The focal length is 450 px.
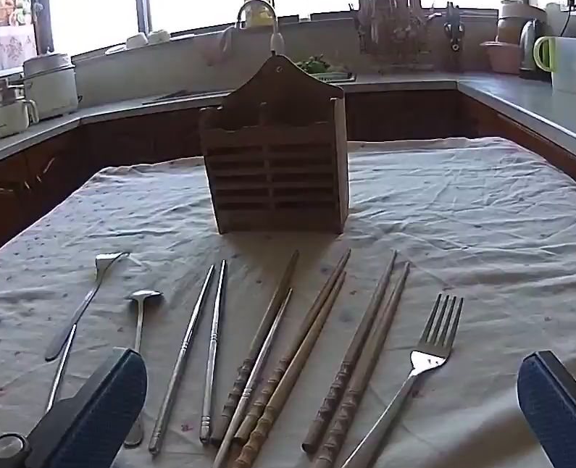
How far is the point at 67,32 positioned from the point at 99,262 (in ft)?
7.84

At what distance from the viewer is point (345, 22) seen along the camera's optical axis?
1795mm

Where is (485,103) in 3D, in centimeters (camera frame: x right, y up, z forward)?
(49.4, 32.9, 101.4)

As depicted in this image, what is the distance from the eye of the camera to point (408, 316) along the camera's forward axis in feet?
1.02

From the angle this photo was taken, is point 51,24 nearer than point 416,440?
No

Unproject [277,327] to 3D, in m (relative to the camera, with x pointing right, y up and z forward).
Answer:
(-0.008, -0.067, 0.316)

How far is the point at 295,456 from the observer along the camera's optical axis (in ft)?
0.69

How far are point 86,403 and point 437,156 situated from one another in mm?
677

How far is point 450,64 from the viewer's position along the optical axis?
1.66 meters

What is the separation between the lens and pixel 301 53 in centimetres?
186.5

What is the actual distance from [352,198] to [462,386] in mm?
336

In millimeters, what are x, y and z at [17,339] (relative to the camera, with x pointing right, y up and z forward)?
(-237, -92, 329)

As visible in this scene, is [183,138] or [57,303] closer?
[57,303]

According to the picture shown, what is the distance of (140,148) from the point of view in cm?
160.5

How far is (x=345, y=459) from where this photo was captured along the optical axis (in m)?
0.20

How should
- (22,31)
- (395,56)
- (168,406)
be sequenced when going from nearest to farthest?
(168,406) → (395,56) → (22,31)

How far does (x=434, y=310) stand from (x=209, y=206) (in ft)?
1.15

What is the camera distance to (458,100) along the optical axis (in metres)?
1.35

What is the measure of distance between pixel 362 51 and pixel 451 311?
5.383 feet

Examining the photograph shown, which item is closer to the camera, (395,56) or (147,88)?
(395,56)

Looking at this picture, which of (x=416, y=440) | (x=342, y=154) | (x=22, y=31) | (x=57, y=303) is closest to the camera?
(x=416, y=440)

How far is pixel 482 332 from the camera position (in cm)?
27.8

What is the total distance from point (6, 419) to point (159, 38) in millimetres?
2134
